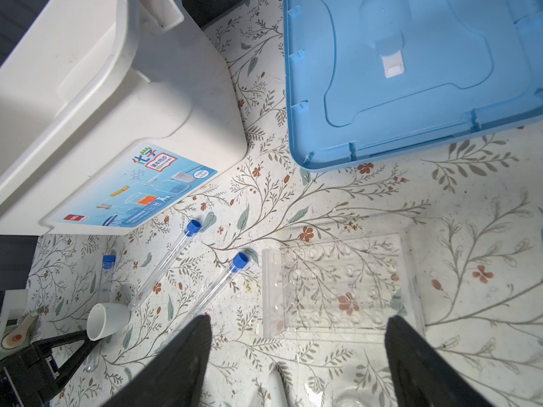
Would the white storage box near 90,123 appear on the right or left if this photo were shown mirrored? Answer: right
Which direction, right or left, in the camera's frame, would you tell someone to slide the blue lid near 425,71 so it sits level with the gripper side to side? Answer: left
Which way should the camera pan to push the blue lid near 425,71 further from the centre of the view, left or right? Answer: left
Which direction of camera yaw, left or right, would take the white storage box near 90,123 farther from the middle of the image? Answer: right
